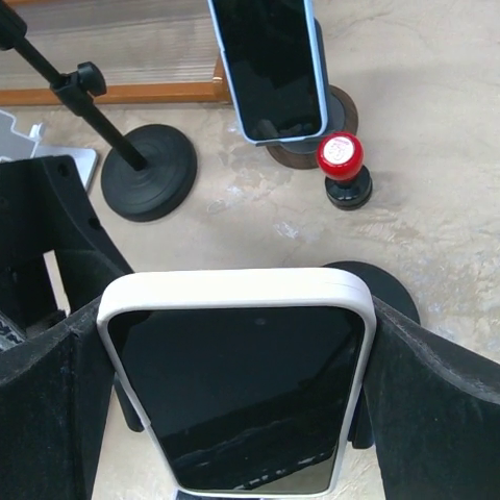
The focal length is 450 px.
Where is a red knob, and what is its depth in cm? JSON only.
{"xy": [338, 155], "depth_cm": 34.6}
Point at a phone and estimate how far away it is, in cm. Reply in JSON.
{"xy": [264, 28], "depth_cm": 33.9}
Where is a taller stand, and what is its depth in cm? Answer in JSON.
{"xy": [151, 164], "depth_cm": 47.4}
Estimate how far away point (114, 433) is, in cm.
42.0
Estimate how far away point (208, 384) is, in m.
0.134
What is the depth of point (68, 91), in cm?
36.3
